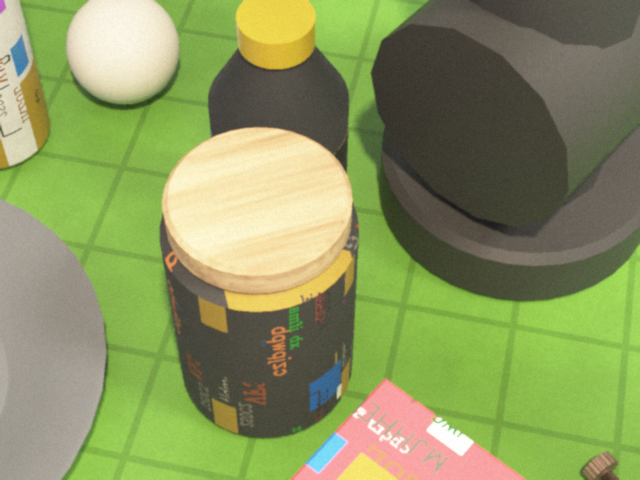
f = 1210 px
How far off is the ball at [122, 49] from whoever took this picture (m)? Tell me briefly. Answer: Seen from the camera, the ball at [122, 49] lies at a depth of 0.586 m.
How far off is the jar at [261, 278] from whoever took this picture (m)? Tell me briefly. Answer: Seen from the camera, the jar at [261, 278] lies at a depth of 0.420 m.
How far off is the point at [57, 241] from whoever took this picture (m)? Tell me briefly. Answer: Seen from the camera, the point at [57, 241] lies at a depth of 0.549 m.
